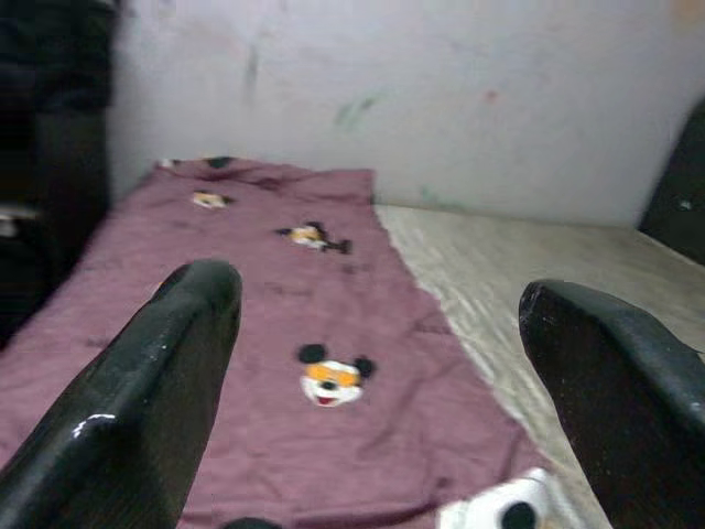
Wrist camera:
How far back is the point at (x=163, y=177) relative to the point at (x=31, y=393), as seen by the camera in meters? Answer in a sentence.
Depth-wise, the point at (x=163, y=177) exceeds the point at (x=31, y=393) by 0.689m.
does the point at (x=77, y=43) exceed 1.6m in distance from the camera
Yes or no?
No.
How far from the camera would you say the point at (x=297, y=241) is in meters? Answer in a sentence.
The distance from the camera to the point at (x=297, y=241) comes out to 1.068m.
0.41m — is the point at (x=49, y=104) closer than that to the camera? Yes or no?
No.
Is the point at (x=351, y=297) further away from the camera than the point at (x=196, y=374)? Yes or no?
Yes.
